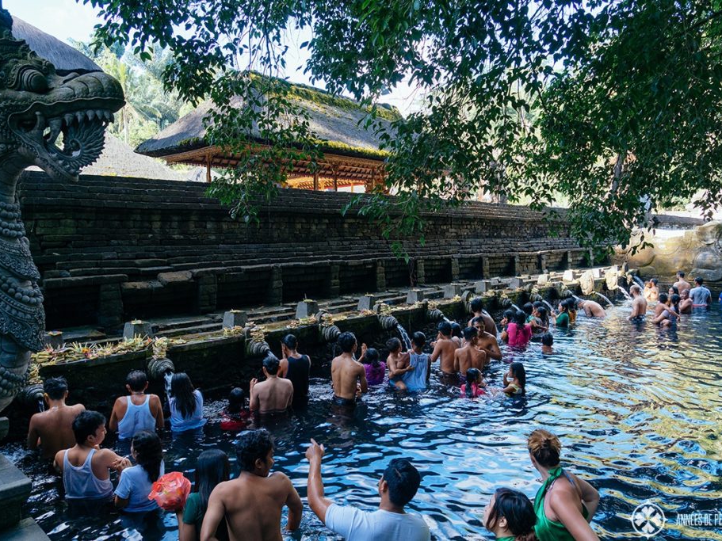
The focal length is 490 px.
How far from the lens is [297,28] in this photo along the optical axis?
7832 mm

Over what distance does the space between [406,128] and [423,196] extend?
98 cm

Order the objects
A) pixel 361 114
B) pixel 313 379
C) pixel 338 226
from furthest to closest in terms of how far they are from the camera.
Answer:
pixel 361 114, pixel 338 226, pixel 313 379

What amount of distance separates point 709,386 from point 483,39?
7504mm

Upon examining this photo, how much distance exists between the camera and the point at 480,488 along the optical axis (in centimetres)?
532

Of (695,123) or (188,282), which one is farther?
(188,282)

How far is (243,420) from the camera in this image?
6905mm

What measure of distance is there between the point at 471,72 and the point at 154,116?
1932 inches

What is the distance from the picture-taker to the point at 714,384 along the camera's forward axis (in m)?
9.12

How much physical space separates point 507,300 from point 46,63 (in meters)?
15.5

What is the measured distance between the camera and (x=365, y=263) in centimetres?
1558

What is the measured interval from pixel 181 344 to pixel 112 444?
201 centimetres

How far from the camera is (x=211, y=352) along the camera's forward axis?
27.1 ft

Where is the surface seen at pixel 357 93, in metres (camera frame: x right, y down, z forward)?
(-0.05, -2.61, 7.25)

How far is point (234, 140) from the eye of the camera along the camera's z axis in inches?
310

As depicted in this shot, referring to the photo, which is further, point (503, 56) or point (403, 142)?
point (403, 142)

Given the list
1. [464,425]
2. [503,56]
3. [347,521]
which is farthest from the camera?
[464,425]

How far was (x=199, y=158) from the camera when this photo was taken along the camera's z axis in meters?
16.0

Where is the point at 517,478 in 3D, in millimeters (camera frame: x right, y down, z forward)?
(1729, 2300, 5482)

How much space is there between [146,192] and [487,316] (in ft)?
26.1

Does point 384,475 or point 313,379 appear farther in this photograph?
point 313,379

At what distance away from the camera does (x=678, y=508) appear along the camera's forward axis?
194 inches

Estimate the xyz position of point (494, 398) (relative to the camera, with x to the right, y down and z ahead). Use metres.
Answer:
(2.22, 2.12, 8.24)
